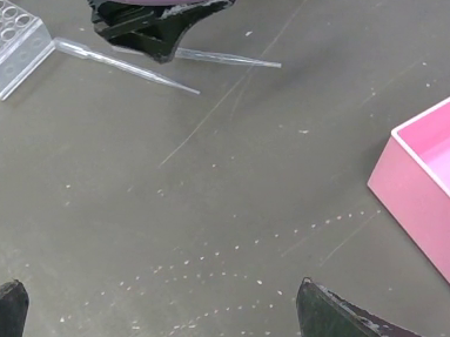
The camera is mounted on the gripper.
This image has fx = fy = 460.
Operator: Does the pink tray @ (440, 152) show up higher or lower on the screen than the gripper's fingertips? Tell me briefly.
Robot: In the camera image, the pink tray @ (440, 152) appears higher than the gripper's fingertips.
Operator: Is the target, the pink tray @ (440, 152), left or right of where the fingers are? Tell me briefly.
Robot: Hmm, right.
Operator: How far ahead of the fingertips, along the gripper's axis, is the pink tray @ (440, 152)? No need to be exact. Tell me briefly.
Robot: 18 centimeters.
